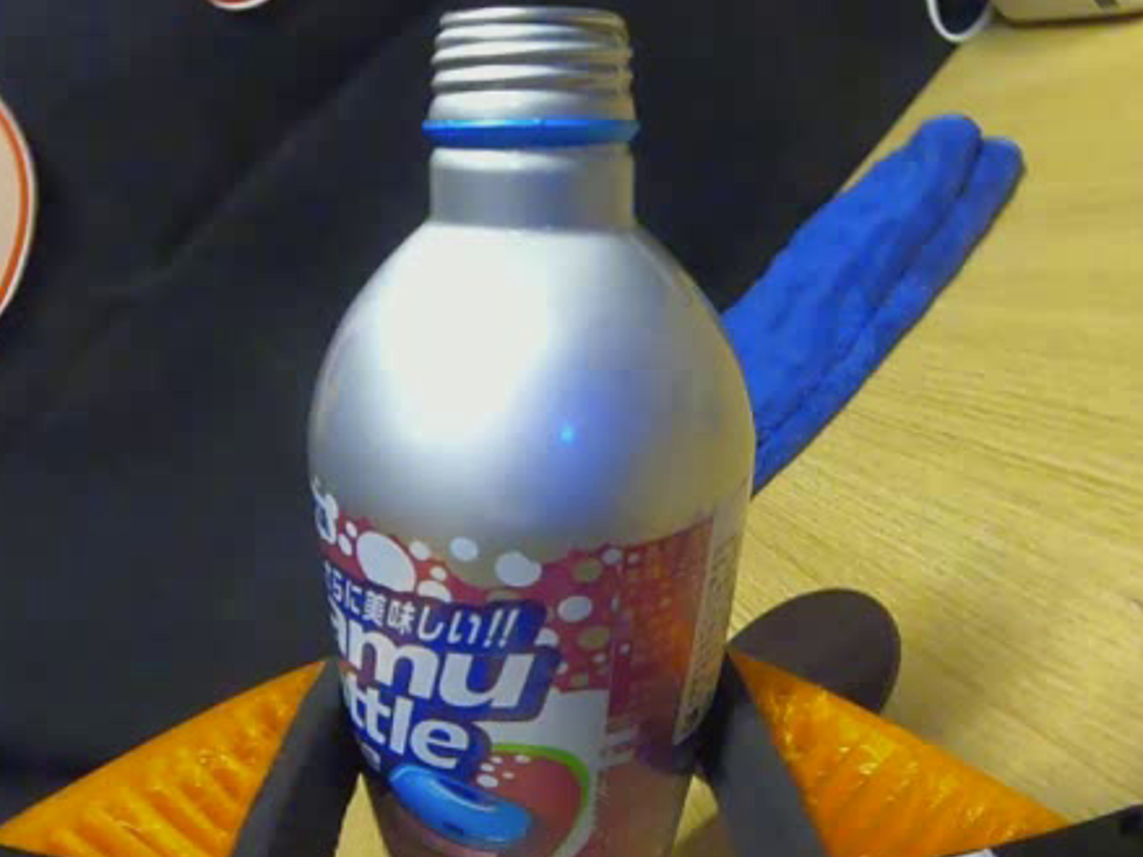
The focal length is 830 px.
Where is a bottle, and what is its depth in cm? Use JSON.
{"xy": [535, 394], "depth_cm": 8.8}
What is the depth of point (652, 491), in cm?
8.9
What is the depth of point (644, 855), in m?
0.118
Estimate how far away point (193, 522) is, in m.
0.479
